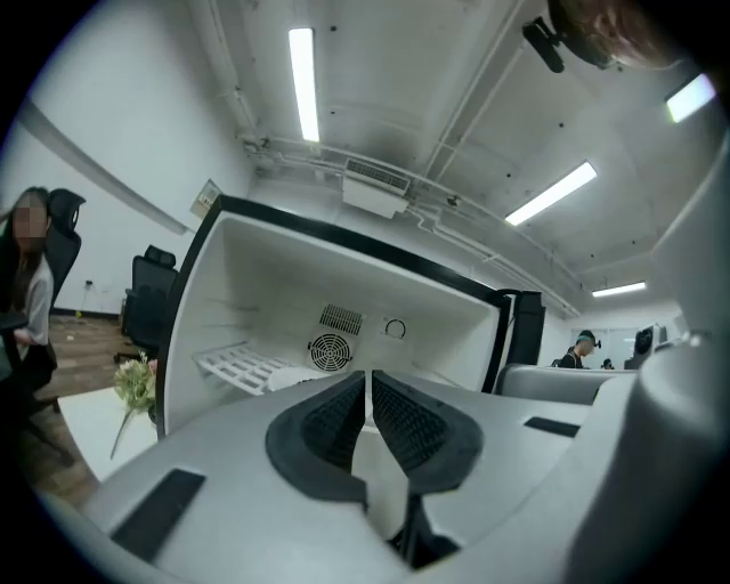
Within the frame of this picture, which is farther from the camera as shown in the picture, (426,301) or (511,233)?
(511,233)

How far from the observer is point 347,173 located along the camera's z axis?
198.0 centimetres

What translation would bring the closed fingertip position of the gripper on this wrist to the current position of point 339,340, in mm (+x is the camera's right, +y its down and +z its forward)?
(-65, 51, 231)

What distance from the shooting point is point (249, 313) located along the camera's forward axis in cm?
28.3

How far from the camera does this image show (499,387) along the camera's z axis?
0.149 meters

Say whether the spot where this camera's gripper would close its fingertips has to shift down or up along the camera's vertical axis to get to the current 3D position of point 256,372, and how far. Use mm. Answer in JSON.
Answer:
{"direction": "down", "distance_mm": 69}

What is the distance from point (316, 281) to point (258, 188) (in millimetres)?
3356

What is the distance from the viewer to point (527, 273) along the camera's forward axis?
2.469 metres

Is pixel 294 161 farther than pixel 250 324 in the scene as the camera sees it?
Yes

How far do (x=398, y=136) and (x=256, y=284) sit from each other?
2.486 meters

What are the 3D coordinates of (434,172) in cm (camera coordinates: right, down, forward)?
(97.9, -171.2, 213.9)

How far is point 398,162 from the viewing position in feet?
7.045

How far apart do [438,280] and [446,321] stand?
0.125 meters

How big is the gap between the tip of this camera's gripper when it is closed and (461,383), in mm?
159

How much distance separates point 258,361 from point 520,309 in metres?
0.396

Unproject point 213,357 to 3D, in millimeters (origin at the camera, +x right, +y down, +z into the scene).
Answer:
(-220, 98, 189)

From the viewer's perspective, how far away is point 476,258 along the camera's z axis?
111.18 inches

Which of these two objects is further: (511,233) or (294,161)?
(511,233)

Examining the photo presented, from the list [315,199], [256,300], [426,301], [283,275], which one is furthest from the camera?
[315,199]

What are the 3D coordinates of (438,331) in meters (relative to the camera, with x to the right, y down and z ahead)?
(0.127, 0.074, 0.288)

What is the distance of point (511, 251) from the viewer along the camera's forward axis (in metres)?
2.681

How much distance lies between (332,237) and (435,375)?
0.840 ft

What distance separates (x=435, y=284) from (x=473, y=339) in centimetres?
9.9

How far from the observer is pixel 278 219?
0.169 meters

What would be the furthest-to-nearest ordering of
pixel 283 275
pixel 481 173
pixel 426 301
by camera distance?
1. pixel 481 173
2. pixel 283 275
3. pixel 426 301

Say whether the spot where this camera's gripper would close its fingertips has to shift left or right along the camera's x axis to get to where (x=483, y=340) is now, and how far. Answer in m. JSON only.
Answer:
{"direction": "right", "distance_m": 0.138}

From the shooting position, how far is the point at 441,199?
91.56 inches
